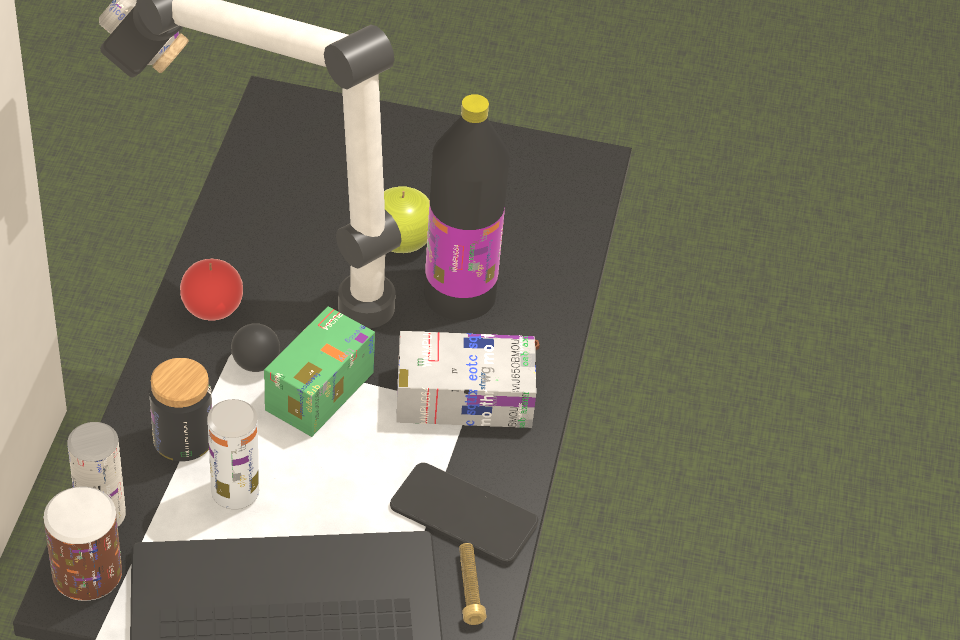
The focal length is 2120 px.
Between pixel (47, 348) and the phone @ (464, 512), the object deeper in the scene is pixel (47, 348).
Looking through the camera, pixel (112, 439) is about 2.23 m away.
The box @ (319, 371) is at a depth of 2.39 m.
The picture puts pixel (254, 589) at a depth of 2.26 m.
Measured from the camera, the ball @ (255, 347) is 2.44 m away.
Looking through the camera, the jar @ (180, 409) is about 2.32 m away.
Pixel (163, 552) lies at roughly 2.29 m from the camera.
